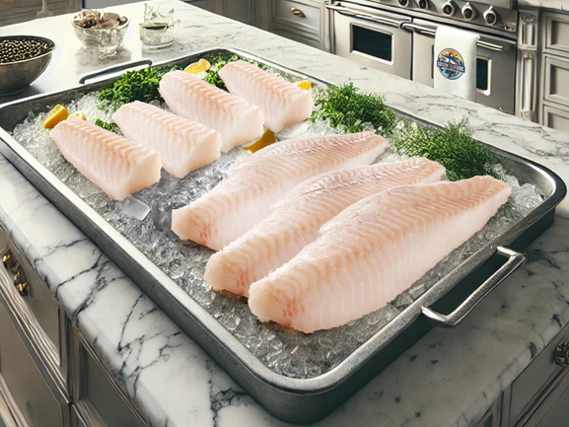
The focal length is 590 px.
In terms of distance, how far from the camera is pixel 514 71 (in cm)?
284

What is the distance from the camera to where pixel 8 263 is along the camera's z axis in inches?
47.8

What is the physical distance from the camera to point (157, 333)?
0.83 m

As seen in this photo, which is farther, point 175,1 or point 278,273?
point 175,1

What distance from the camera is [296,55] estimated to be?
1.91m

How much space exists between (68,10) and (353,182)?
3.66 m

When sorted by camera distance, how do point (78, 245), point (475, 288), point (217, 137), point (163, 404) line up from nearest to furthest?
point (163, 404)
point (475, 288)
point (78, 245)
point (217, 137)

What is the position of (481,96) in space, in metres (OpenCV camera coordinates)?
(1.00, -0.59, 3.02)

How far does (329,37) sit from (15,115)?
9.16ft

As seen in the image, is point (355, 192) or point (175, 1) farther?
point (175, 1)

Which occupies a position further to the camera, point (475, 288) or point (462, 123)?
point (462, 123)

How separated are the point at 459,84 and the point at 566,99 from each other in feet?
2.08

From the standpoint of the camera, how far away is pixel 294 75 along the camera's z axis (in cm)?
154

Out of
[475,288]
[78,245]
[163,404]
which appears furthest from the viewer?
[78,245]

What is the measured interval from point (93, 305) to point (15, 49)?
105 centimetres

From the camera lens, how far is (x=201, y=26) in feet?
7.38

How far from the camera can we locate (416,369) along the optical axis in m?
0.77

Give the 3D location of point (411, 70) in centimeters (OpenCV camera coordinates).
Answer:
(71, -80, 333)

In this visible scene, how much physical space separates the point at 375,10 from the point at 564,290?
2.84m

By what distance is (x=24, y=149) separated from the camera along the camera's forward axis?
1.16m

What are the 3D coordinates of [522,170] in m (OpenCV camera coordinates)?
(0.43, -0.08, 1.08)

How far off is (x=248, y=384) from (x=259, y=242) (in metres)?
0.22

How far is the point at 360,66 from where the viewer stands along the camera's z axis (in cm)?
182
